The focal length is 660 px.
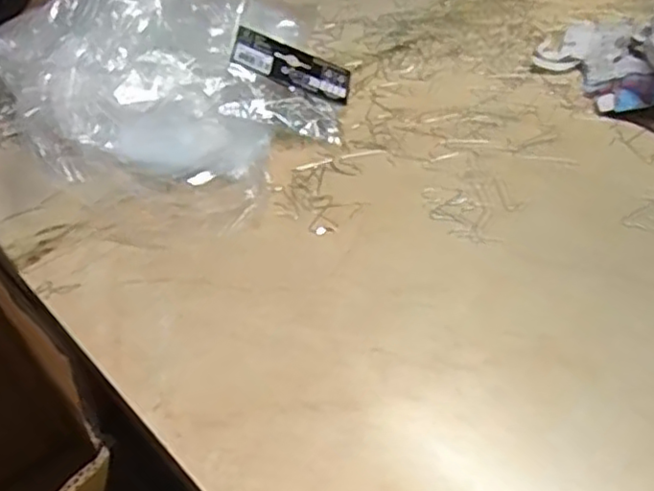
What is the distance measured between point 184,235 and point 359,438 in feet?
0.607

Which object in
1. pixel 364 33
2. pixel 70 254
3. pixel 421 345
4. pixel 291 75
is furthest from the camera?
pixel 364 33

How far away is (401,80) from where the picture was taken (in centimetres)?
56.0

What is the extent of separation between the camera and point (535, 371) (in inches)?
14.23

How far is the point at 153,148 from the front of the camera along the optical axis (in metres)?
0.494

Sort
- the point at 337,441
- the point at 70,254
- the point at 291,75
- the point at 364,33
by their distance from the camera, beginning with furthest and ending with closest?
the point at 364,33, the point at 291,75, the point at 70,254, the point at 337,441

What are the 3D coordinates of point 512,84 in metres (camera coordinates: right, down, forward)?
(0.154, -0.133, 0.549)

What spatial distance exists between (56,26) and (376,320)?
0.311 meters

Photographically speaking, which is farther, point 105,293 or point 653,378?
point 105,293

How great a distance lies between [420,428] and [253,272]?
14.5cm

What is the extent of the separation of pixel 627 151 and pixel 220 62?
0.311 m

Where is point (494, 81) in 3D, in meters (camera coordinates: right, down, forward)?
(0.140, -0.137, 0.554)

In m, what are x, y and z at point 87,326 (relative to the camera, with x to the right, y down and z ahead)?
(-0.143, 0.048, 0.395)

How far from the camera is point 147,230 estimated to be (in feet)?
1.464

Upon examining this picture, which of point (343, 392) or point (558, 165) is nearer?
point (343, 392)

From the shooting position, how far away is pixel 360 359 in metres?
0.371

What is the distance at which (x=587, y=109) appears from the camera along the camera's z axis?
1.726 ft

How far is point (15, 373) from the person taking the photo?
0.845 m

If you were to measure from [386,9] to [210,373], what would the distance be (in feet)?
1.413

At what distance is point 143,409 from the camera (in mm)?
351

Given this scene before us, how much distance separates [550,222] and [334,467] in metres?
0.221

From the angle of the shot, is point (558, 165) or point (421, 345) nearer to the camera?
point (421, 345)

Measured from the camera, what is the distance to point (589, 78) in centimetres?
54.7
